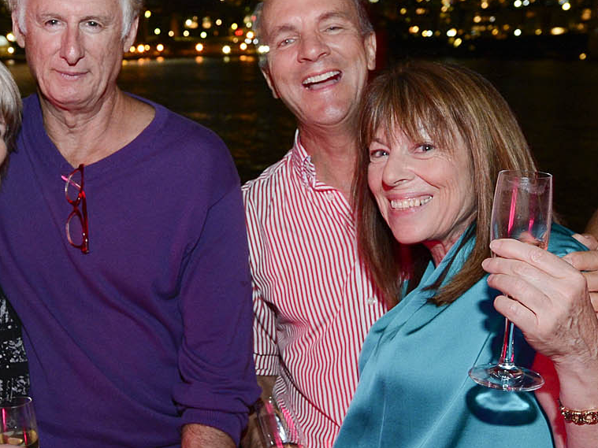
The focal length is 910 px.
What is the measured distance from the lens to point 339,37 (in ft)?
7.79

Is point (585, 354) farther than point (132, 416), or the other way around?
point (132, 416)

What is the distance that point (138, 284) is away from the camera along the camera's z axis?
83.8 inches

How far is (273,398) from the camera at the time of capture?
218 centimetres

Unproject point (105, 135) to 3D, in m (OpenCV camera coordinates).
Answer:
(-0.48, -0.22, 2.22)

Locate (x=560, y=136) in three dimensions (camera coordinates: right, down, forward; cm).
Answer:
(959, -323, 3589)

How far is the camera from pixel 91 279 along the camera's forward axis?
6.95 feet

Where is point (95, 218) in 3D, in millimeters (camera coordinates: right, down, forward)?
(-487, -14, 2134)

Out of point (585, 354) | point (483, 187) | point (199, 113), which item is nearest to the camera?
point (585, 354)

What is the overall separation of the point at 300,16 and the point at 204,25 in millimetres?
51485

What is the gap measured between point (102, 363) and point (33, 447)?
1.26ft

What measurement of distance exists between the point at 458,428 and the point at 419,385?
101 mm

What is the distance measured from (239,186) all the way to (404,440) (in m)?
0.85

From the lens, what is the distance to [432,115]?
177 cm

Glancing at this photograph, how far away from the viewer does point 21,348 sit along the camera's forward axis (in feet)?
6.57

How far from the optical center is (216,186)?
2227 mm

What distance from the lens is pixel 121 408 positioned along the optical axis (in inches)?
83.9

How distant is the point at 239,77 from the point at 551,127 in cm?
3604

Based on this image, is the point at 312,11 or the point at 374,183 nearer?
the point at 374,183

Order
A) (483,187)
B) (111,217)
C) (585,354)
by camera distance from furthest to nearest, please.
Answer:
(111,217) → (483,187) → (585,354)

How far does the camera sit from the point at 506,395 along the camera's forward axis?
5.43 feet

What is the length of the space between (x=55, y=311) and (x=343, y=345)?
2.31 ft

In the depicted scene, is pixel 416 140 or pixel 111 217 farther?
pixel 111 217
